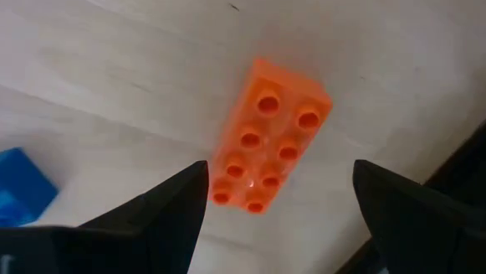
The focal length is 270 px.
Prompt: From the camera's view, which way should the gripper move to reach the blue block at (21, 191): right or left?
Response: Left

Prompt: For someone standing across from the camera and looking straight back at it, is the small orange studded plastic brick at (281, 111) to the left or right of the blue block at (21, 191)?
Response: Left

